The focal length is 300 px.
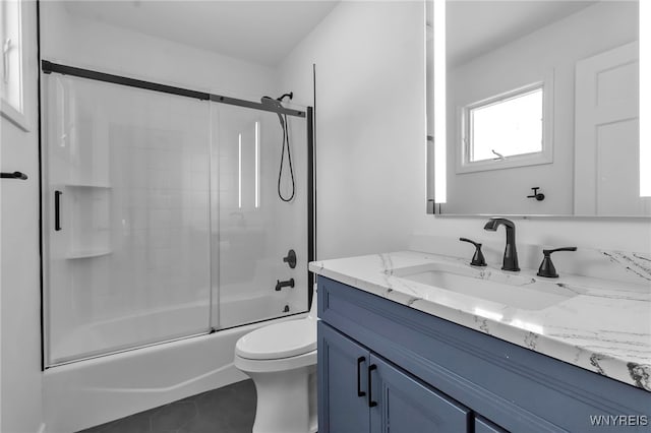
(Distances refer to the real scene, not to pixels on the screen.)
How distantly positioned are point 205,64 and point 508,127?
8.41 ft

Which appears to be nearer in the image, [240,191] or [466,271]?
[466,271]

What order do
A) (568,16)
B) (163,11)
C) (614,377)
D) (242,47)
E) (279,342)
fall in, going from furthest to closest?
(242,47), (163,11), (279,342), (568,16), (614,377)

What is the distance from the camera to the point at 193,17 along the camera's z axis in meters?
2.22

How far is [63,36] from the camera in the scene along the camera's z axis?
2.00 m

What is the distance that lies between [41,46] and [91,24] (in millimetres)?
924

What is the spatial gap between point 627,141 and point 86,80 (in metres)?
2.65

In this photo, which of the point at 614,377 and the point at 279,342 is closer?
the point at 614,377

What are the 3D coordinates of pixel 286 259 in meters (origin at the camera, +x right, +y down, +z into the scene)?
(-0.32, 0.36, 2.46)

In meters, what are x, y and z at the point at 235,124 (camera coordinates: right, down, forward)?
(-0.71, -0.72, 2.35)

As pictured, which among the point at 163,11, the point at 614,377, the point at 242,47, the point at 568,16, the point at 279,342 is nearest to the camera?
the point at 614,377

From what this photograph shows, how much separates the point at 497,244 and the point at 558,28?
0.77m

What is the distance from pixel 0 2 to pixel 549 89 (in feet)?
6.76

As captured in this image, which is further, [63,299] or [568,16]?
[63,299]

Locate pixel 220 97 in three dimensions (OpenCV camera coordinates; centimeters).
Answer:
(-78, -88, 221)

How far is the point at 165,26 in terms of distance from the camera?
2.33 metres

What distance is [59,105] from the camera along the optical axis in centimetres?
175

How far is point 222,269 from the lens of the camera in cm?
233

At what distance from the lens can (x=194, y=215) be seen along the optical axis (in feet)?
7.91

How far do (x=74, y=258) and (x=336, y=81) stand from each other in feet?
6.88

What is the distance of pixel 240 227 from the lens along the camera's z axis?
239cm

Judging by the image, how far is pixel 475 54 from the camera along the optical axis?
4.21 feet

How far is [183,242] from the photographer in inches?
94.1
